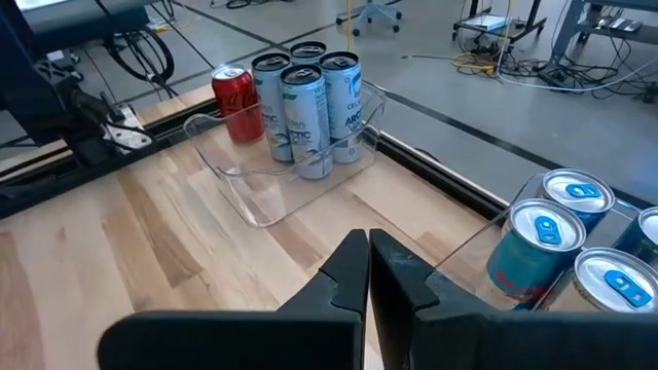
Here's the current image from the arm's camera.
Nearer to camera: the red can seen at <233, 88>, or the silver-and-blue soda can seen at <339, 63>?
Should be the silver-and-blue soda can.
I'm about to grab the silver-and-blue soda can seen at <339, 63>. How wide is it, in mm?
My estimate is 47 millimeters.
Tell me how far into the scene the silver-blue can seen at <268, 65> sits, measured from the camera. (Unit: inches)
It's roughly 17.8 inches from the lens.
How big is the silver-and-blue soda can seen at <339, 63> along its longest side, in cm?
I'd say 16.1 centimeters.
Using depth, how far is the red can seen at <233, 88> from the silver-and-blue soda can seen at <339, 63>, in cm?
My estimate is 18.6 centimeters.
